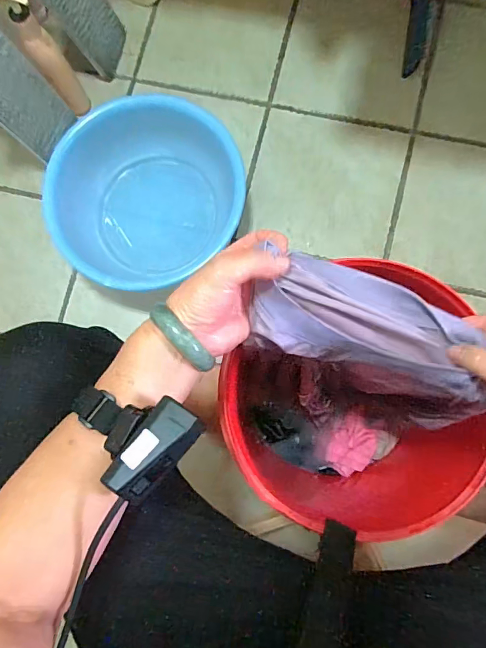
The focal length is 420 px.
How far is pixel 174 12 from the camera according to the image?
957 millimetres

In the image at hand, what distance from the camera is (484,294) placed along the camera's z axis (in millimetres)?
797

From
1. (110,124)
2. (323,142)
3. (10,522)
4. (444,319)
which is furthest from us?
(323,142)

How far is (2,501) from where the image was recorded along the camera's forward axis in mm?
272

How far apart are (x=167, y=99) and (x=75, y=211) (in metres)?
0.272

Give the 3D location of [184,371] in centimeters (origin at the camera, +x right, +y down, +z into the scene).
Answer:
(-4.7, 3.8, 32.9)

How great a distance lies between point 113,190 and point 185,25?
440 millimetres

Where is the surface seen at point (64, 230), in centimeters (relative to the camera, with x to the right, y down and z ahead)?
(-33.0, -17.2, 77.3)

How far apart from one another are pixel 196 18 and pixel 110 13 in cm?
18.9

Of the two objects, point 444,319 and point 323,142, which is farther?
point 323,142

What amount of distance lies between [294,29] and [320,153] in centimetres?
28.0

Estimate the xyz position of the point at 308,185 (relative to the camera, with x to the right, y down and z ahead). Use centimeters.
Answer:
(13.3, -28.2, 86.4)

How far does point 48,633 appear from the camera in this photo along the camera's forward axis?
26.8 cm

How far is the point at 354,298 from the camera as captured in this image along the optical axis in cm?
35.2

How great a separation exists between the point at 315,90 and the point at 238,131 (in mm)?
187

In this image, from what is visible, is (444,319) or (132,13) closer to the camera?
(444,319)

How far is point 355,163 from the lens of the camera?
0.864m

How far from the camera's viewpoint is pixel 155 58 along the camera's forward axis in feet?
3.108

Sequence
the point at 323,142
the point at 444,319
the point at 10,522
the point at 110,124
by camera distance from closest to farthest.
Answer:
the point at 10,522
the point at 444,319
the point at 110,124
the point at 323,142

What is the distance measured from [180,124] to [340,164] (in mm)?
330

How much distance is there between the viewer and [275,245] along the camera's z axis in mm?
342

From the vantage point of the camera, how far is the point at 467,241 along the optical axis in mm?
804
